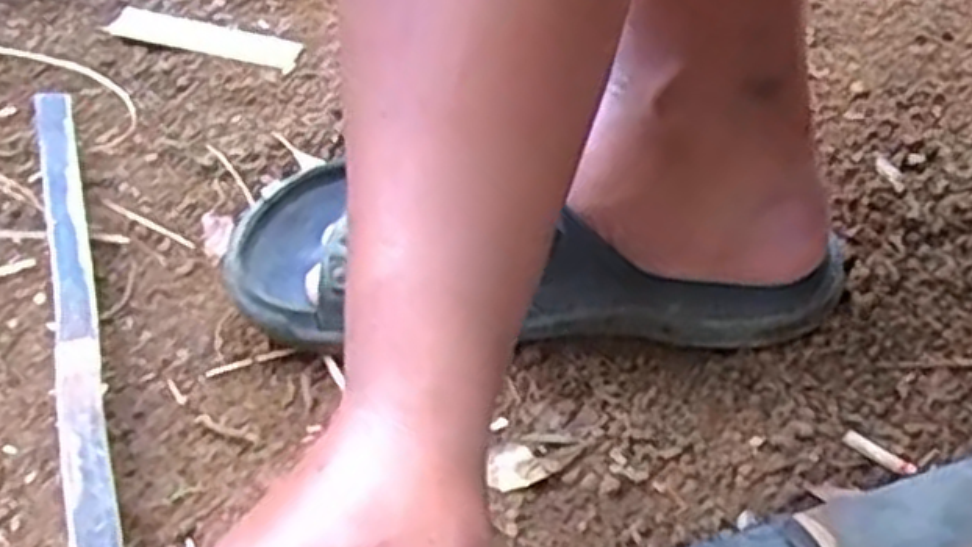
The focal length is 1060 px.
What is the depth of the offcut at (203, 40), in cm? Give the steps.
Opposite edges: (113, 20), (299, 59)
Physical size ≈ 11.9 cm
Apparent size = √((299 - 113)² + (59 - 20)²) = 190 px
Distance from the camera = focal length · physical size / apparent size = 1060 · 11.9 / 190 = 66.4 cm
